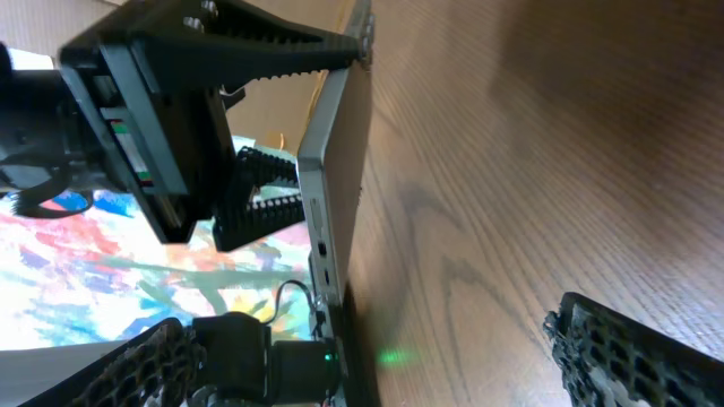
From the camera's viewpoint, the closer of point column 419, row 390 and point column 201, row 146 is point column 201, row 146.
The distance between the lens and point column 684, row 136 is 0.149 m.
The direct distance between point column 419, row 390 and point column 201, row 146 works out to 0.244 m.
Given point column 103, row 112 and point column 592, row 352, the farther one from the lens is point column 103, row 112.
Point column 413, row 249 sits 0.333 m from the camera.
